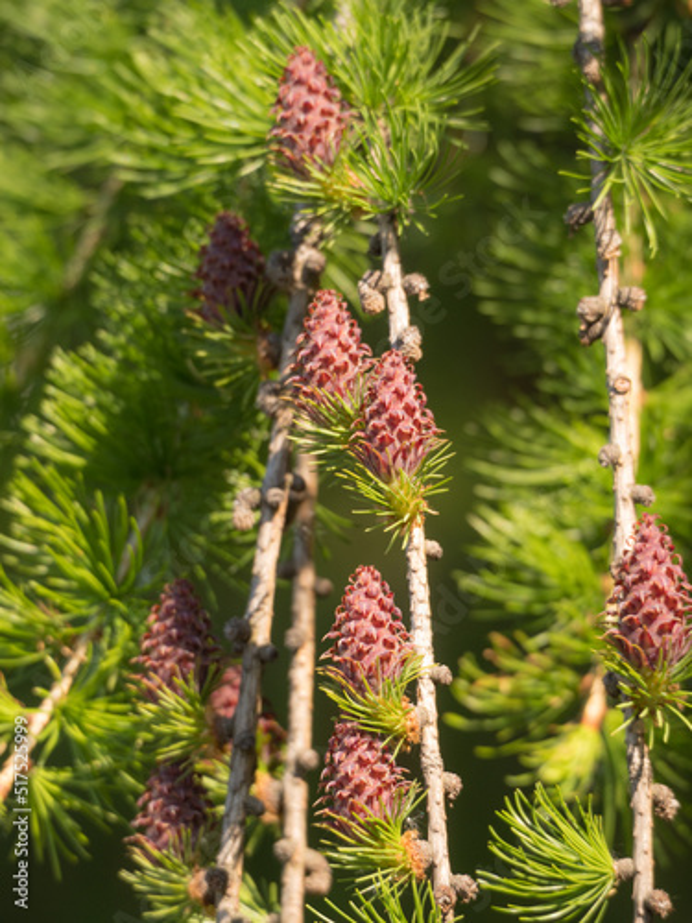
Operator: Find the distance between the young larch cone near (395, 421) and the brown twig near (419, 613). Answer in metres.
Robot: 0.035 metres
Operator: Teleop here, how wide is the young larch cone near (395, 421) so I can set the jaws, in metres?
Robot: 0.014 metres
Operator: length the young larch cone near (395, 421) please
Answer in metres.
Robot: 0.024 metres
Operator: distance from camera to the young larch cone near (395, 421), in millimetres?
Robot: 275 millimetres
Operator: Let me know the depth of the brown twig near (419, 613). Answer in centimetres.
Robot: 27.1 centimetres
